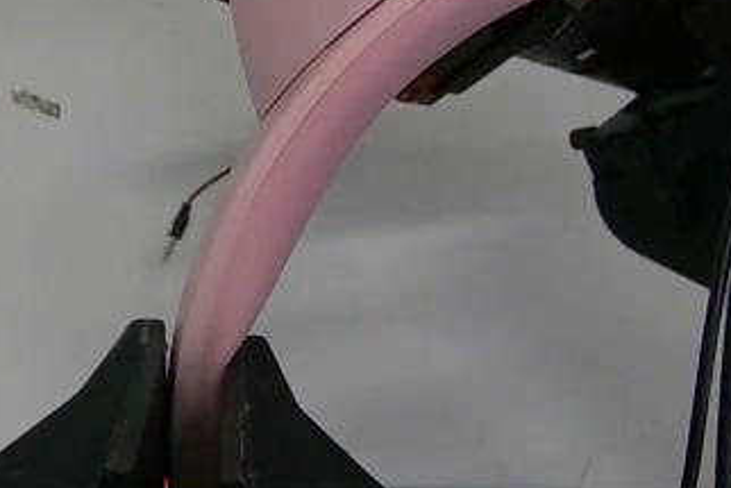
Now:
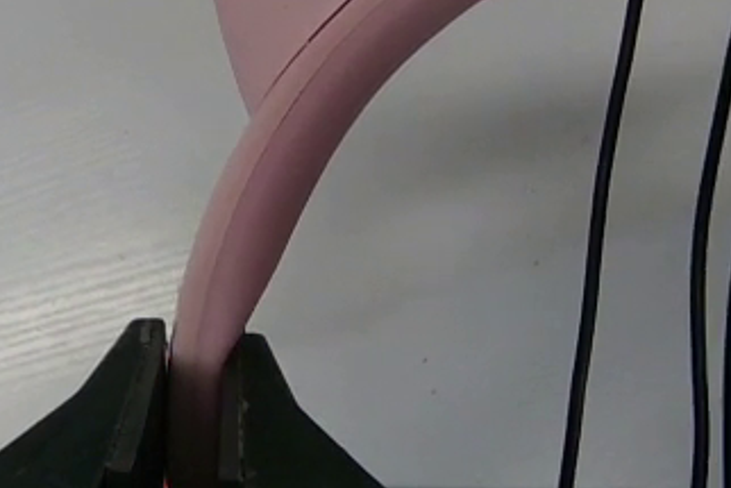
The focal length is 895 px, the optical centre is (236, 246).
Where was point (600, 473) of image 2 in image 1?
out of view
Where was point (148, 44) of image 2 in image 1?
[7, 256]
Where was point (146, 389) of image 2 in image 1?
on the gripper
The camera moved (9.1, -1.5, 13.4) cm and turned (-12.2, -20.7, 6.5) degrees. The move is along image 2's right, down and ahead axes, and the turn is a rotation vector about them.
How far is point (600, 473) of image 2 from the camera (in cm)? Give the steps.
In image 1: out of view, so can't triangulate
Estimated depth ≈ 37.5 cm
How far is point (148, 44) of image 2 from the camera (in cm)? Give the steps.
In image 1: (7, 256)
Lens distortion: small
Without the rotation = (7, 256) rotated by (12.2, 20.7, -6.5) degrees = (327, 71)
Shift in x = 327 − 148 = 179 px
Pixels from centre = 327 − 236 = 91 px
Depth = (focal length × move right − pixels from centre × move ahead) / shift = (895 × 9.1 − 91 × 13.4) / 179 = (8144.5 − 1219.4) / 179 = 6925.1 / 179 = 38.7 cm
